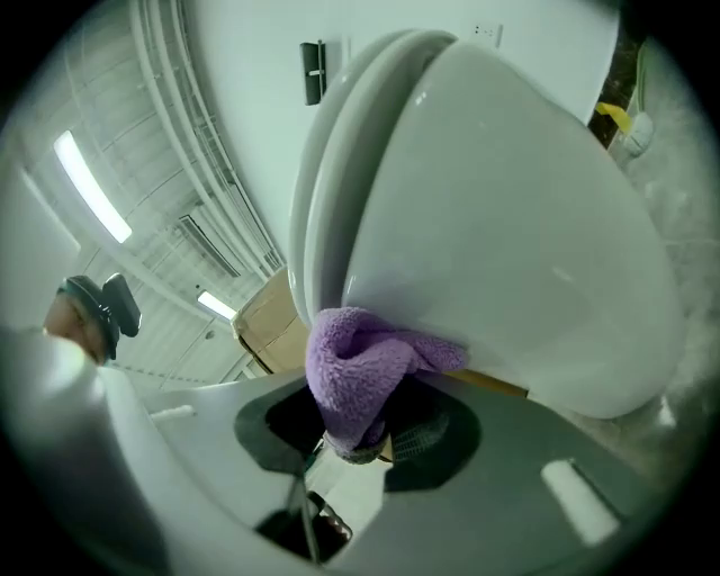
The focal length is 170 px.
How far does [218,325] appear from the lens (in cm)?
246.7

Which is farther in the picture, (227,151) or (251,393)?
(227,151)

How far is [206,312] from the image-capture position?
217.5 cm

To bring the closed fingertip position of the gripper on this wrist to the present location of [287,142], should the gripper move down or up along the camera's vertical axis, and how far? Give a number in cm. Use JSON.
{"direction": "up", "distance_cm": 96.2}

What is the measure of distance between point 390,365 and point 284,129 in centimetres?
133.2

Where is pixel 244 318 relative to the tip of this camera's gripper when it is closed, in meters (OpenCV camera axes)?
(-0.252, 0.034, 0.226)

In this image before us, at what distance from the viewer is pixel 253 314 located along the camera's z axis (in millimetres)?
340

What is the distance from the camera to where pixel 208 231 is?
5.496 ft

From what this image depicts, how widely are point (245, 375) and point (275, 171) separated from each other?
168.60 inches

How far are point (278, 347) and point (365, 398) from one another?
1.033 feet

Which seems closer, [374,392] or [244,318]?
[374,392]

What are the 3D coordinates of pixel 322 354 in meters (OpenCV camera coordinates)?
(-0.016, 0.031, 0.066)

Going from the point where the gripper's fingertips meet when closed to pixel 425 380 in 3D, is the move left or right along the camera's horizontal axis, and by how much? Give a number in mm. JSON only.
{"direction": "right", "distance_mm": 36}

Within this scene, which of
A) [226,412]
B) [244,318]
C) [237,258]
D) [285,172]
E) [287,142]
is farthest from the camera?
[237,258]

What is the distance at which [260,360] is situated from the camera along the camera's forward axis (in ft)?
0.980

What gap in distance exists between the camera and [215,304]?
83.92 inches

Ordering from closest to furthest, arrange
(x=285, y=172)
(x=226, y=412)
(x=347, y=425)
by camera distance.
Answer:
(x=226, y=412)
(x=347, y=425)
(x=285, y=172)

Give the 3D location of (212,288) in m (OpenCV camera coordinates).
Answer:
(-2.368, 0.132, 2.200)

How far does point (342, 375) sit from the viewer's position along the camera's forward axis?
6.1 centimetres

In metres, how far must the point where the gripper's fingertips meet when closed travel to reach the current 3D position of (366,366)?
0.047

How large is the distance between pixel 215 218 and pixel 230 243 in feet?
1.526

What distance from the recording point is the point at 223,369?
10.211 feet

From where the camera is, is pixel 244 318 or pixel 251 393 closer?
pixel 251 393

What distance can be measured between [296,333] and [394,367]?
30.7 centimetres

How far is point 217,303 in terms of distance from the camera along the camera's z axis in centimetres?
215.9

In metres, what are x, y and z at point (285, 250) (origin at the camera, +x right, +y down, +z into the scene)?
(-1.188, -0.474, 2.529)

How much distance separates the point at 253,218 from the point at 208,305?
1.461m
